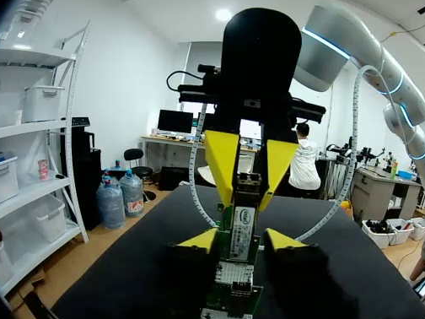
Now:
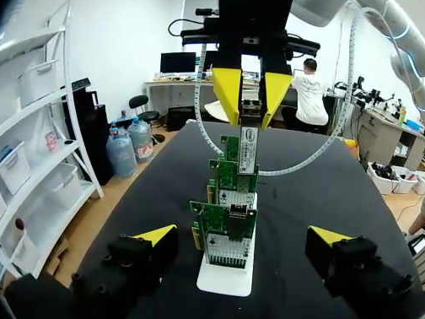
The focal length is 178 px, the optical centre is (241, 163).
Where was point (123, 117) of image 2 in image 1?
[117, 167]
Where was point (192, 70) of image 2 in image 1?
[188, 131]
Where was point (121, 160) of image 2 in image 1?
[109, 210]
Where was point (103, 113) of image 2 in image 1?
[97, 158]
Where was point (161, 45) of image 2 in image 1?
[160, 101]
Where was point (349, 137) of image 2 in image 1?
[342, 198]
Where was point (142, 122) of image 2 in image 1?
[134, 176]
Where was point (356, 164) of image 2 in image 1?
[355, 227]
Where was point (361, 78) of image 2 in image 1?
[351, 138]
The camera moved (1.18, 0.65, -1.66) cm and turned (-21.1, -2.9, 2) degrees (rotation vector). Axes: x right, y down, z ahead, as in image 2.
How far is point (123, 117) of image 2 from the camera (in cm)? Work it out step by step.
In image 1: (117, 167)
Lens distortion: too large to triangulate
Depth ≈ 173.7 cm
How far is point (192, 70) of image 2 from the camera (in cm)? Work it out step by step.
In image 1: (188, 131)
Lens distortion: too large to triangulate
Depth ≈ 254.4 cm
